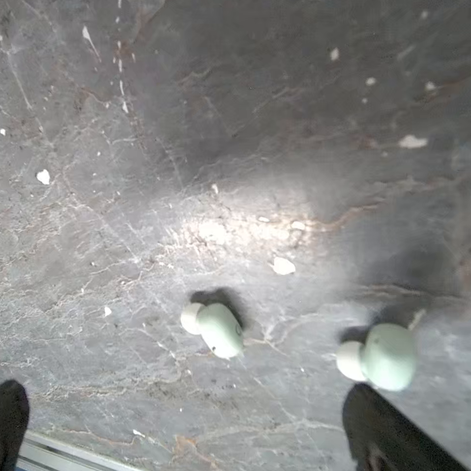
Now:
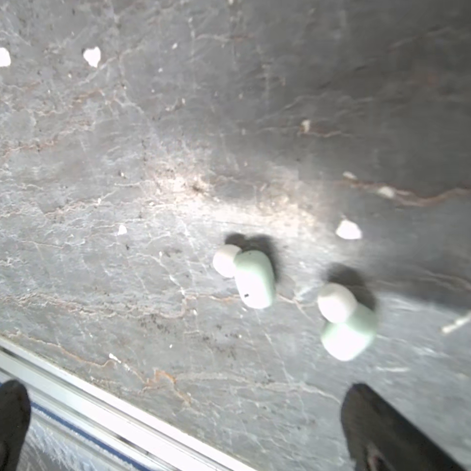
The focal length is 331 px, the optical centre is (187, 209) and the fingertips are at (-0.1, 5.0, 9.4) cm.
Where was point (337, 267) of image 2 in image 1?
[287, 301]
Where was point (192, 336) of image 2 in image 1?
[195, 395]
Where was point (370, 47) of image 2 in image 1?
[237, 117]
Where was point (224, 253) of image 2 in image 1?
[187, 314]
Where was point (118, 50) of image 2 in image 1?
[60, 167]
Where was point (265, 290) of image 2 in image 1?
[228, 339]
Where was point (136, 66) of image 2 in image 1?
[77, 175]
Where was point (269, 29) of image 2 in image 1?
[160, 123]
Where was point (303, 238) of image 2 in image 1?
[250, 282]
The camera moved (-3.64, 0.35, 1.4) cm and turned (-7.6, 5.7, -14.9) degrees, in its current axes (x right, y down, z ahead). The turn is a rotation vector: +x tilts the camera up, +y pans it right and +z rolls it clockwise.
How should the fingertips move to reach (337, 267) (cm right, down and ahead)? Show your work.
In image 1: (287, 301)
Lens distortion: small
With the camera's turn undone = (287, 301) rotated by (7.6, -5.7, 14.9) degrees = (230, 271)
Disparity in x = 230 − 337 = -107 px
Pixels from centre = 230 − 187 = 43 px
Depth = (focal length × move right − pixels from centre × move ahead) / disparity = (331 × (-3.64) − 43 × 1.4) / (-107) = (-1204.84 − 60.2) / (-107) = -1265.04 / (-107) = 11.8 cm
Right of the camera = (x − centre x) × depth / focal length = (337 − 187) × 11.8 / 331 = 5.3 cm
Down from the camera = (y − centre y) × depth / focal length = (267 − 209) × 11.8 / 331 = 2.1 cm
Offset = (right, down, depth) − fingertips = (5.3, 2.1, 11.8) − (-0.1, 5.0, 9.4) = (5.4, -2.9, 2.4) cm
Between the fingers? no
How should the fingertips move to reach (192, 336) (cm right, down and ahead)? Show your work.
In image 1: (195, 395)
Lens distortion: small
With the camera's turn undone = (195, 395) rotated by (7.6, -5.7, 14.9) degrees = (123, 335)
Disparity in x = 123 − 192 = -69 px
Pixels from centre = 123 − 187 = -64 px
Depth = (focal length × move right − pixels from centre × move ahead) / disparity = (331 × (-3.64) − (-64) × 1.4) / (-69) = (-1204.84 − (-89.6)) / (-69) = -1115.24 / (-69) = 16.2 cm
Right of the camera ≈ 0.2 cm
Down from the camera ≈ 5.8 cm
Offset = (right, down, depth) − fingertips = (0.2, 5.8, 16.2) − (-0.1, 5.0, 9.4) = (0.3, 0.8, 6.8) cm
Between the fingers? no
